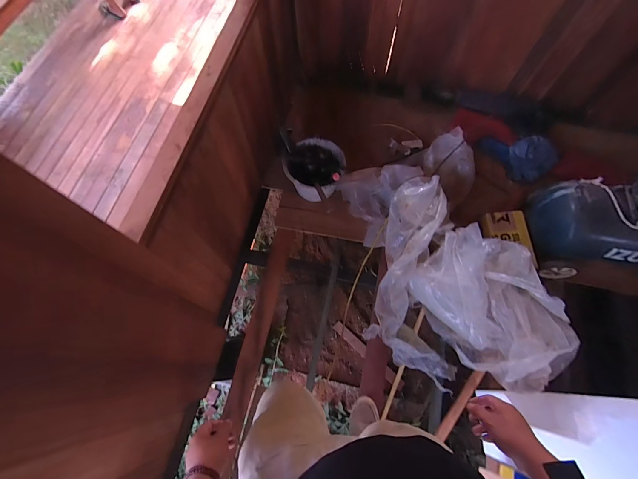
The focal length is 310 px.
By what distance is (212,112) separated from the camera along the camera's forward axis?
37.75 inches

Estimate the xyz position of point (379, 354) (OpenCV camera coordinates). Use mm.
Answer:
(239, 458, 1230)

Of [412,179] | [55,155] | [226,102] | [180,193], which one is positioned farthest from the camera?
[55,155]

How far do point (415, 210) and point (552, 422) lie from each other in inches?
36.54

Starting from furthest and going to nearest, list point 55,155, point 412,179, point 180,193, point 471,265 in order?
point 55,155, point 412,179, point 471,265, point 180,193

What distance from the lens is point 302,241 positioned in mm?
2379

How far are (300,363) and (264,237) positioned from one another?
98.1 centimetres

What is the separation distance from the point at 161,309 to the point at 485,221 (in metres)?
1.325

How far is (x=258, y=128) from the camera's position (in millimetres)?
1424

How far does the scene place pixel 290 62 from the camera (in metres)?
1.753

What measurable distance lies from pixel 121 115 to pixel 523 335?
2.485 meters

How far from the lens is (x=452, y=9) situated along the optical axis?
1.395 metres

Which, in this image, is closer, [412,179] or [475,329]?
[475,329]

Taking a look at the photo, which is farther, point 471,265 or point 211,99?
point 471,265

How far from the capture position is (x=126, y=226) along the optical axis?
0.775 meters

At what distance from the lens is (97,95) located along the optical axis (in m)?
2.086

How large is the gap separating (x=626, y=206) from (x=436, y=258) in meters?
0.646

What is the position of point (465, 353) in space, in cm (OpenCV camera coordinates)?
(57.4, 44.7, 120.6)

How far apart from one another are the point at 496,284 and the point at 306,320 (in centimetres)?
133.5

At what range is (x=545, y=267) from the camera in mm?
1302

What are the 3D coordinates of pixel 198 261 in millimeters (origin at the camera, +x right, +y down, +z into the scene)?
(-403, 75, 1029)

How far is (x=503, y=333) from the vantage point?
113.5cm
